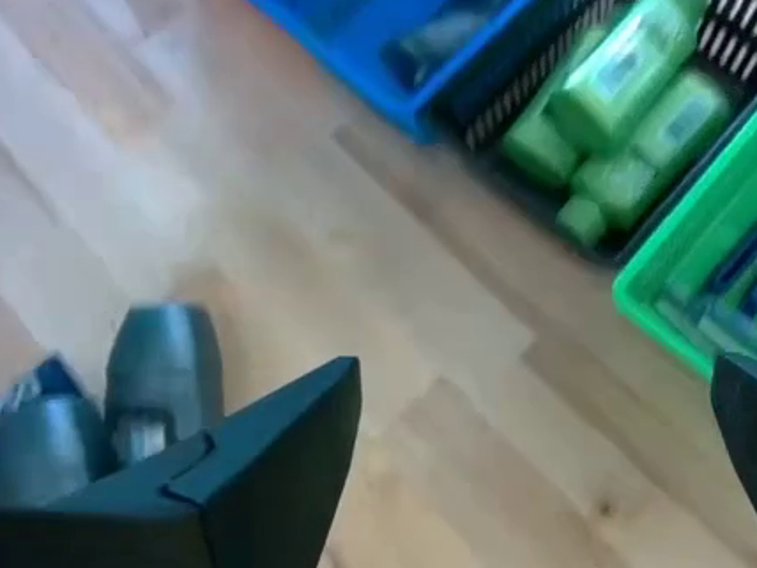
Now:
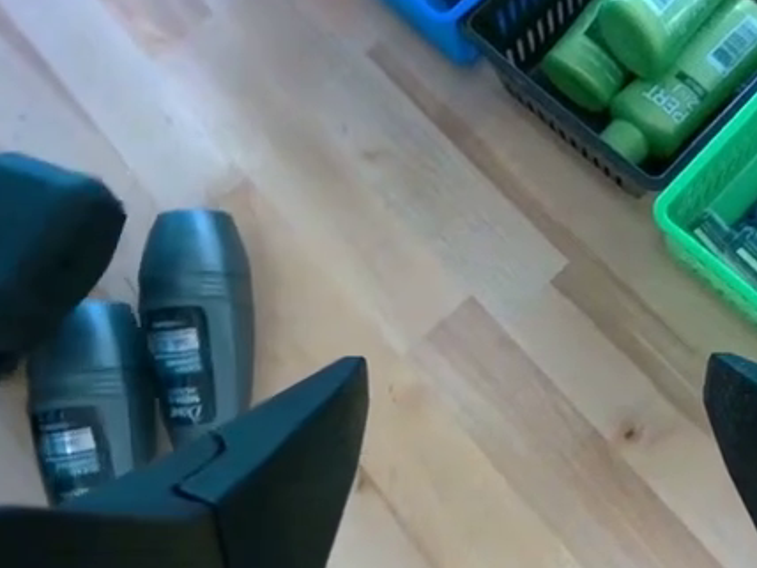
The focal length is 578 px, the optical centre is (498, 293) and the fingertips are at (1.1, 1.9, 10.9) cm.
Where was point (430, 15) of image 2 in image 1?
[392, 103]
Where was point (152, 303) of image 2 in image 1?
[119, 401]
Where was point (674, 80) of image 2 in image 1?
[629, 156]
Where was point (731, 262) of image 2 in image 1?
[692, 334]
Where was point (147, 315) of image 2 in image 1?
[113, 413]
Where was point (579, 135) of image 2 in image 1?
[537, 217]
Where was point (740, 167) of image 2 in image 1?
[698, 235]
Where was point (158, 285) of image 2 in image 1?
[125, 383]
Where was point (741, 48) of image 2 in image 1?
[692, 122]
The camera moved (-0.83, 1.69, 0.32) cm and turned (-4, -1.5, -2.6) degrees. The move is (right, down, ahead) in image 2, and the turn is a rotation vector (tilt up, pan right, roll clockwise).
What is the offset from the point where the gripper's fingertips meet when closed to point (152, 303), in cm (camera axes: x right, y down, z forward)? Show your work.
In image 1: (119, 401)
Lens distortion: small
Without the rotation = (119, 401) rotated by (4, 1.5, 2.6) degrees = (140, 342)
Shift in y = 342 - 303 = 39 px
Pixels from centre = 342 - 293 = 49 px
Depth = (focal length · move down - pixels from centre · move ahead) / shift = (578 · 1.69 - 49 · 0.32) / 39 = (976.82 - 15.68) / 39 = 961.14 / 39 = 24.6 cm
Right of the camera ≈ -14.9 cm
Down from the camera ≈ 0.4 cm
From the fingertips = (right, down, depth) - fingertips = (-14.9, 0.4, 24.6) - (1.1, 1.9, 10.9) = (-16.0, -1.5, 13.7) cm
Between the fingers? no
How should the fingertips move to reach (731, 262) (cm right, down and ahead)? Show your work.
In image 1: (692, 334)
Lens distortion: small
Without the rotation = (692, 334) rotated by (4, 1.5, 2.6) degrees = (707, 303)
Shift in y = 303 - 262 = 41 px
Pixels from centre = 303 - 293 = 10 px
Depth = (focal length · move down - pixels from centre · move ahead) / shift = (578 · 1.69 - 10 · 0.32) / 41 = (976.82 - 3.2) / 41 = 973.62 / 41 = 23.7 cm
Right of the camera = (x - centre x) · depth / focal length = (731 - 498) · 23.7 / 578 = 9.6 cm
Down from the camera = (y - centre y) · depth / focal length = (262 - 293) · 23.7 / 578 = -1.3 cm
From the fingertips = (right, down, depth) - fingertips = (9.6, -1.3, 23.7) - (1.1, 1.9, 10.9) = (8.5, -3.2, 12.8) cm
Between the fingers? no
